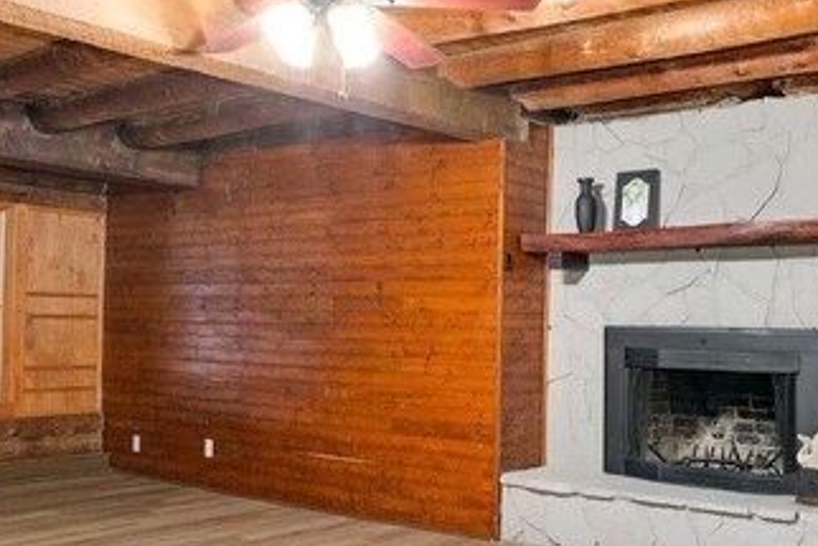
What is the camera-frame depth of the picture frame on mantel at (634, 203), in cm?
560.9
